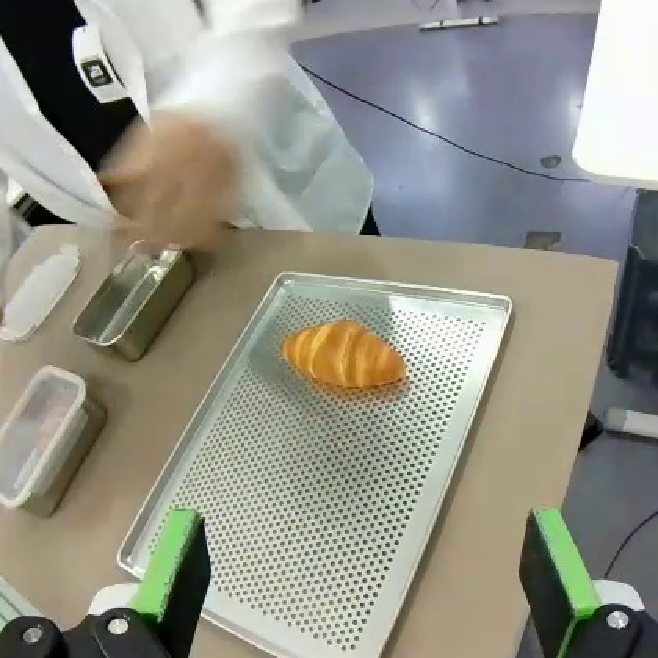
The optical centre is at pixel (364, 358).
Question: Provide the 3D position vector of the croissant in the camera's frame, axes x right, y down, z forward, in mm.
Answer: -22, -2, 563

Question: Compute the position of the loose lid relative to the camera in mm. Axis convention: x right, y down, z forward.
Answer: -603, -120, 928

